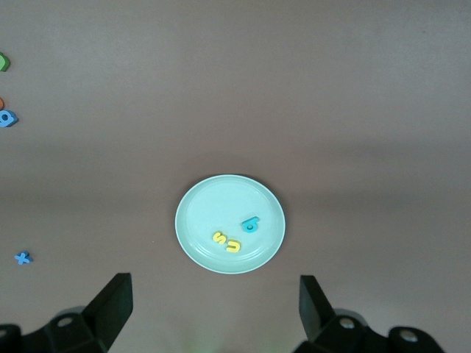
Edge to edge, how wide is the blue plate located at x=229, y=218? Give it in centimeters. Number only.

19.7

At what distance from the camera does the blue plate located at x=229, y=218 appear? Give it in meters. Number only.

0.530

